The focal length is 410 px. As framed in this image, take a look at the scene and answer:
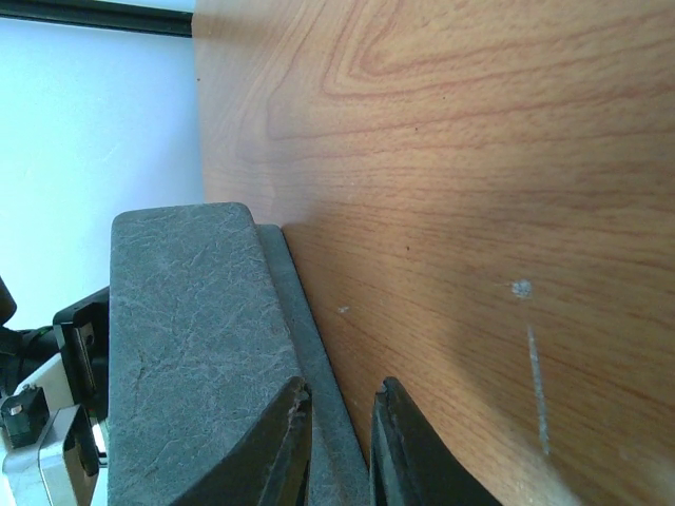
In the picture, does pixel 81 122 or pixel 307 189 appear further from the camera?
pixel 81 122

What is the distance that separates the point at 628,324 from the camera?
6.1 centimetres

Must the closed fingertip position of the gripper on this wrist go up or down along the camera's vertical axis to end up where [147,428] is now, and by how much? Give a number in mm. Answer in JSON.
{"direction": "down", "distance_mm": 22}

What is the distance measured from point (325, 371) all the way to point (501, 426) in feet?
0.31

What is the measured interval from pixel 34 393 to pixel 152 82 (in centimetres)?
58.8

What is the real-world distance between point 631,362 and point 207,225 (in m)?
0.17

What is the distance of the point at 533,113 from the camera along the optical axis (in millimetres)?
73

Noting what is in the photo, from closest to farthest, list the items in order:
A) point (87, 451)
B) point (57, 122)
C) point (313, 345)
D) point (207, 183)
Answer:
point (313, 345)
point (87, 451)
point (207, 183)
point (57, 122)

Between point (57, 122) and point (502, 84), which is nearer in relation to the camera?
point (502, 84)

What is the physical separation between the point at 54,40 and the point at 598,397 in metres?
0.77

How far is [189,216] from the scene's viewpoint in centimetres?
19.4

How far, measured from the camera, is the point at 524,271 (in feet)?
0.26

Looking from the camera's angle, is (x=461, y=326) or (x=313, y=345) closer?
(x=461, y=326)

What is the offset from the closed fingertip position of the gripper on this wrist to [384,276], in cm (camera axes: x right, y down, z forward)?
(1.3, -2.5, 3.4)

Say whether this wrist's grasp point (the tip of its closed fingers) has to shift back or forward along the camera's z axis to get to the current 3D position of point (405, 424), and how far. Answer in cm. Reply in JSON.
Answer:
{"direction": "back", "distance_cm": 2.8}

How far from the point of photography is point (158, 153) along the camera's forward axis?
2.184 feet

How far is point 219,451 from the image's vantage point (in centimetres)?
12.4

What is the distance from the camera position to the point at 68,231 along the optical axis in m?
0.63

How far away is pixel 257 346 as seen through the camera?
0.15m

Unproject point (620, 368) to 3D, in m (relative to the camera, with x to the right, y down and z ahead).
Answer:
(0.043, 0.018, 0.063)

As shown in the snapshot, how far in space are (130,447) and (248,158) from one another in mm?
221

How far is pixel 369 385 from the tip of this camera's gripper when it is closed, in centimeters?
5.3

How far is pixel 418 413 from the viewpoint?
0.234 ft

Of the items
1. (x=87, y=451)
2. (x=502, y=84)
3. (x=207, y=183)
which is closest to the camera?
(x=502, y=84)

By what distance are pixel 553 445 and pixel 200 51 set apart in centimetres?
57.6

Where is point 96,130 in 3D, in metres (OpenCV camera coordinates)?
(-0.370, -0.186, 0.628)

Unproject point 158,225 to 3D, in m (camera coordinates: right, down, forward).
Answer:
(-0.082, -0.012, 0.189)
